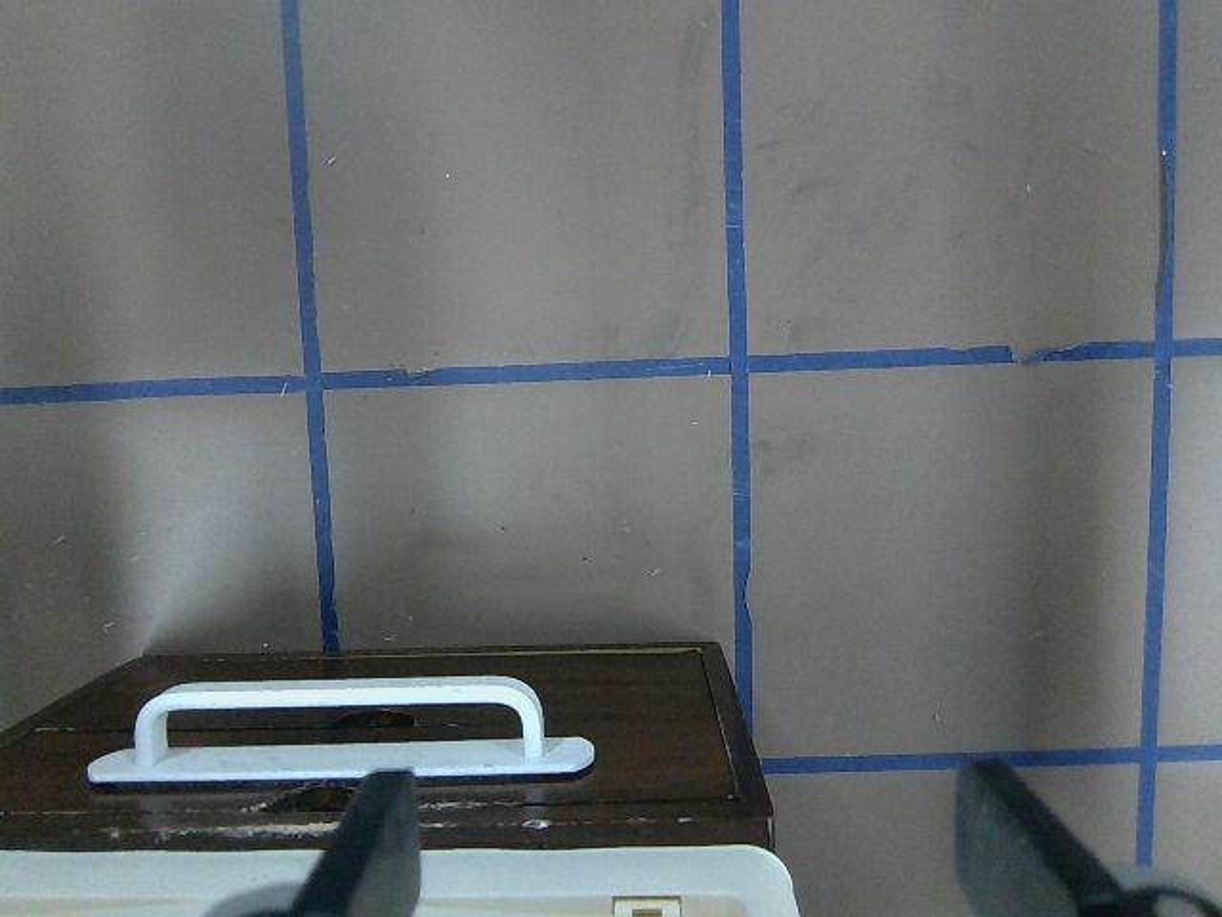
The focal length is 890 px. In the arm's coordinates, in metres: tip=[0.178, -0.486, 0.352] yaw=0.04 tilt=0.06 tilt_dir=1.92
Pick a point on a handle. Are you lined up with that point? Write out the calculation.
Handle: pixel (338, 692)
Going straight down, the gripper lands at: (653, 532)
Error right in the image: about -0.135 m
Error up in the image: about -0.045 m
Image right, in the arm's axes = (cos(yaw), sin(yaw)) = (cos(0.04), sin(0.04)) = (0.999, 0.040)
Image up, in the arm's axes = (-sin(yaw), cos(yaw)) = (-0.040, 0.999)
Move = error right * image right + error up * image up = -0.135 * (0.999, 0.040) + (-0.045) * (-0.040, 0.999) = (-0.133, -0.050) m
Goal = tip + move = (0.178, -0.486) + (-0.133, -0.050) = (0.045, -0.536) m
Length of the move = sqrt((-0.133)^2 + (-0.050)^2) = 0.142 m
Lined up (within 0.02 m)? 0.142 >= 0.02, so no
